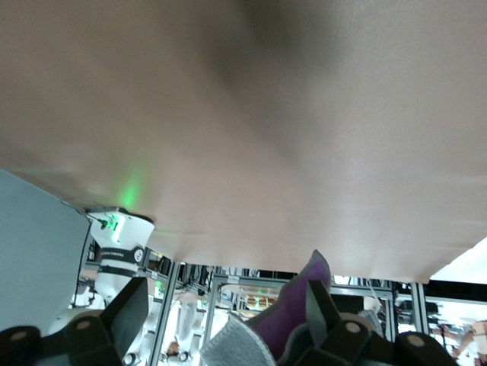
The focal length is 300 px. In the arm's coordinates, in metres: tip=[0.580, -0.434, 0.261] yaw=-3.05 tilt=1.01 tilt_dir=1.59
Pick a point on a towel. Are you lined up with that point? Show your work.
Towel: at (289, 316)
Going straight down, the gripper lands at: (265, 12)
Offset right in the image ≈ 0.042 m
Offset up in the image ≈ -0.062 m
Image right, in the arm's axes = (cos(yaw), sin(yaw)) = (cos(-3.05), sin(-3.05)) = (-0.996, -0.091)
Image up, in the arm's axes = (-sin(yaw), cos(yaw)) = (0.091, -0.996)
Move = offset right * image right + offset up * image up = 0.042 * (-0.996, -0.091) + (-0.062) * (0.091, -0.996) = (-0.047, 0.058) m
Goal = tip + move = (0.580, -0.434) + (-0.047, 0.058) = (0.533, -0.376) m
Length of the move = sqrt((-0.047)^2 + 0.058^2) = 0.075 m
Lined up (within 0.02 m)? 0.075 >= 0.02, so no
